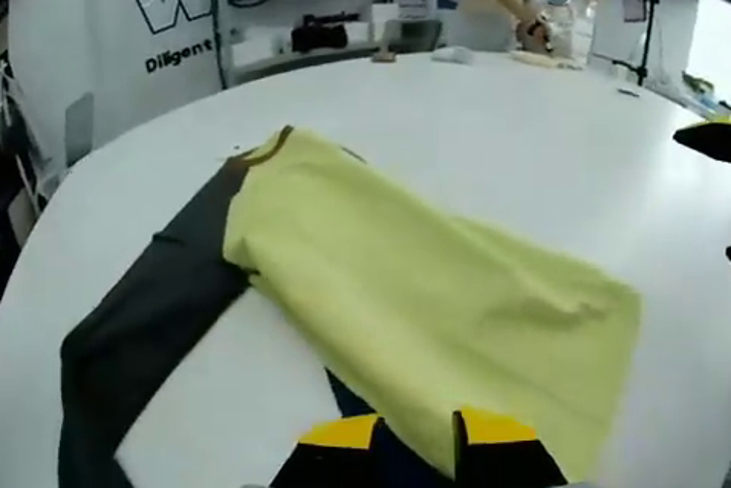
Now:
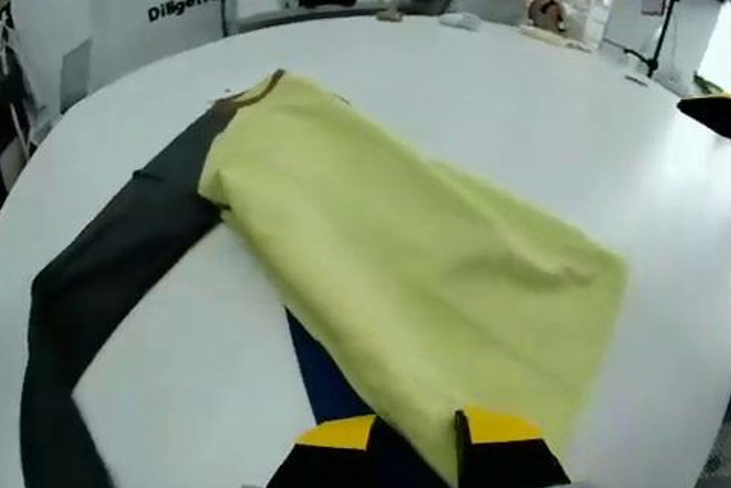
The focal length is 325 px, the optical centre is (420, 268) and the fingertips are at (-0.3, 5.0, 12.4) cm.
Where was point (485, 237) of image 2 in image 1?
[505, 285]
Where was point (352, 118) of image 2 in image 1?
[365, 175]
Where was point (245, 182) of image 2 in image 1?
[272, 247]
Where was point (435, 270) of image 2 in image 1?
[462, 321]
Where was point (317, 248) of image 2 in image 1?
[351, 311]
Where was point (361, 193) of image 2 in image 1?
[384, 251]
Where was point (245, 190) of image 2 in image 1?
[273, 255]
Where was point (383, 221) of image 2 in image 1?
[408, 278]
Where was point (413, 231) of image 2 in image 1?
[438, 286]
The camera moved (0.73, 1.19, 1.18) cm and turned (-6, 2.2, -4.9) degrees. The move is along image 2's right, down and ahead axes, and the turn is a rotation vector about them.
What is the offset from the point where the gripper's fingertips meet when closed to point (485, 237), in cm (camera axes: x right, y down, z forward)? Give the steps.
Same point in image 1: (505, 285)
Lens distortion: small
With the camera's turn undone = (505, 285) rotated by (6, -2.2, 4.9) degrees = (491, 258)
Disparity in y = 258 - 237 = 21 px
Pixels from centre = 258 - 268 = -10 px
Depth = (focal length * move down - pixels from centre * move ahead) / disparity = (325 * 1.19 - (-10) * 1.18) / 21 = (386.75 - (-11.8)) / 21 = 398.55 / 21 = 19.0 cm
Right of the camera = (x - centre x) * depth / focal length = (485 - 420) * 19.0 / 325 = 3.8 cm
Down from the camera = (y - centre y) * depth / focal length = (237 - 268) * 19.0 / 325 = -1.8 cm
Offset = (right, down, depth) - fingertips = (3.8, -1.8, 19.0) - (-0.3, 5.0, 12.4) = (4.1, -6.8, 6.6) cm
Between the fingers? no
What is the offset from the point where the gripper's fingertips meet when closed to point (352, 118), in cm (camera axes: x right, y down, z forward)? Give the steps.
Same point in image 1: (365, 175)
Lens distortion: too large to triangulate
Depth: about 23.7 cm
Right of the camera: about -5.4 cm
Down from the camera: about -12.0 cm
Offset = (right, down, depth) - fingertips = (-5.4, -12.0, 23.7) - (-0.3, 5.0, 12.4) = (-5.1, -17.0, 11.3) cm
Between the fingers? no
